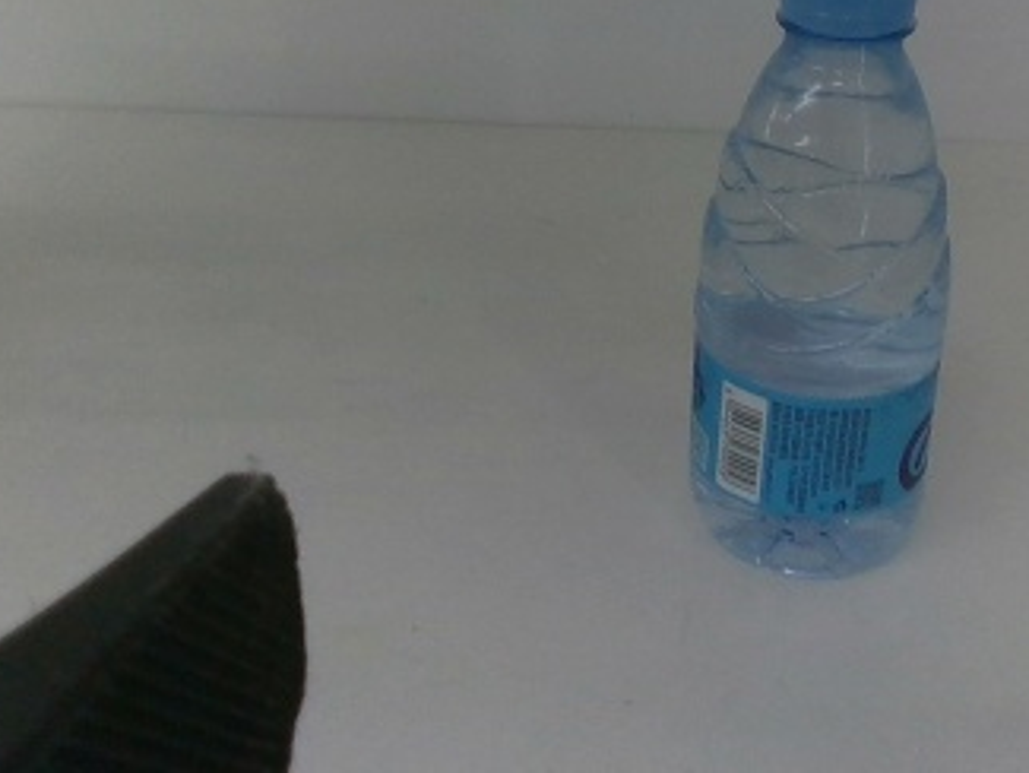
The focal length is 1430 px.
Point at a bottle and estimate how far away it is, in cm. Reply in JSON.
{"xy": [827, 236], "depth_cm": 34.5}
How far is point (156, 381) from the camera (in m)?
0.45
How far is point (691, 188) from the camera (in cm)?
59.7
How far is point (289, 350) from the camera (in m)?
0.47
